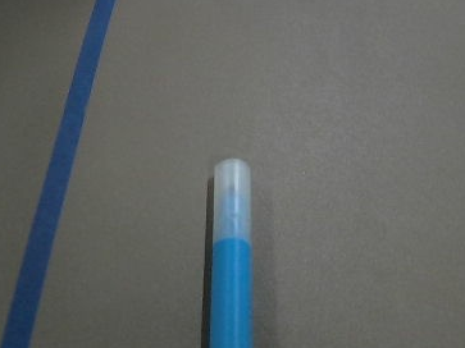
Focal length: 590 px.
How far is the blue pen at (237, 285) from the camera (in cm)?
22.7
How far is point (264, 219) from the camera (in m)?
0.251
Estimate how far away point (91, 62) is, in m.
0.289
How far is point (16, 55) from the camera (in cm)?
28.7
